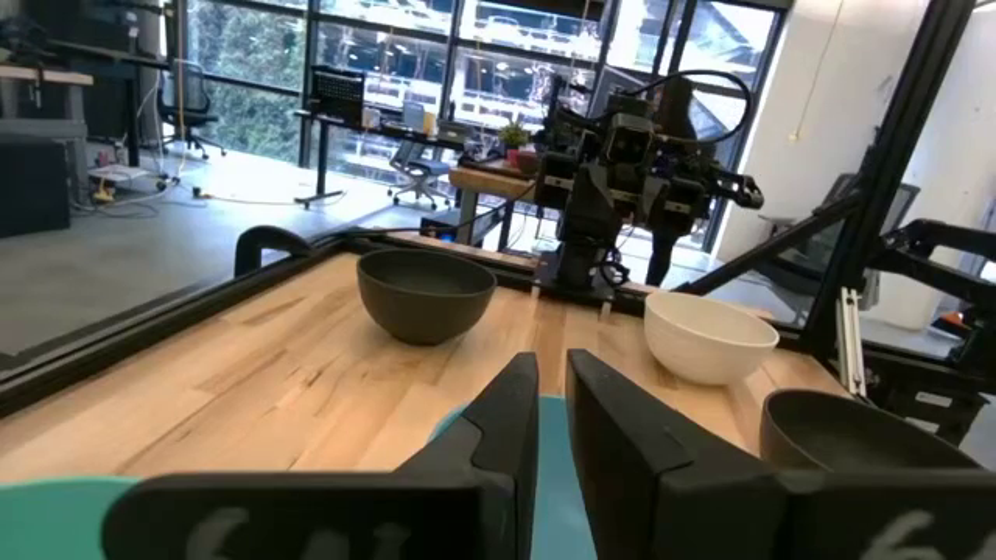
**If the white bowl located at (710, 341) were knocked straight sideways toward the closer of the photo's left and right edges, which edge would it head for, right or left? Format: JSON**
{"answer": "right"}

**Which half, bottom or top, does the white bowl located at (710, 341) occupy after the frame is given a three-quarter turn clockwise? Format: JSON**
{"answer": "top"}

